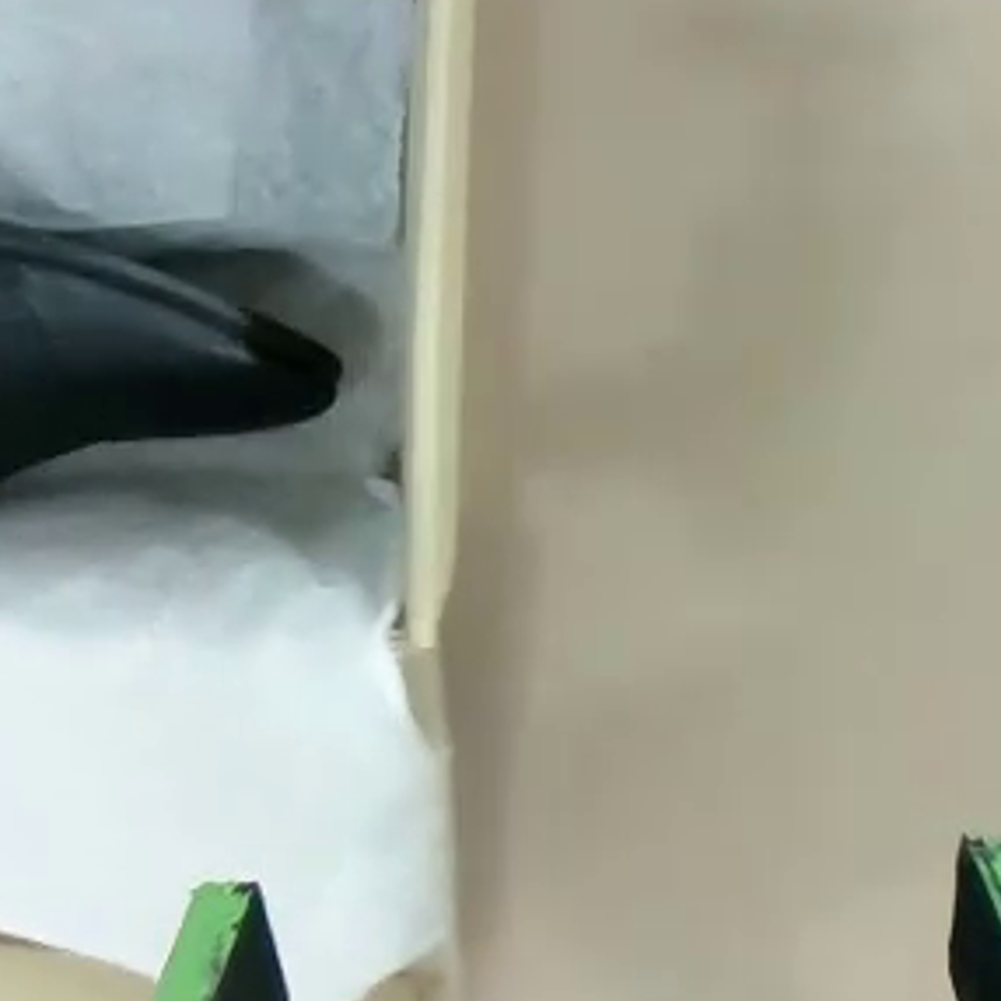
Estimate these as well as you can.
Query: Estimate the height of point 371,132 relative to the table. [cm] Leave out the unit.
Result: 7.1
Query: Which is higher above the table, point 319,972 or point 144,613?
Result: point 144,613
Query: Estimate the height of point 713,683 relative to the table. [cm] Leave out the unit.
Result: 0.0
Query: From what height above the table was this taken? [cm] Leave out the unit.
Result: 40.7
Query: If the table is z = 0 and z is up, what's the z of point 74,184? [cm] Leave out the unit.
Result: 8.5
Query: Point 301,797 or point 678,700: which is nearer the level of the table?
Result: point 678,700
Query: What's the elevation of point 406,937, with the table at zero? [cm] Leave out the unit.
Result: 5.8
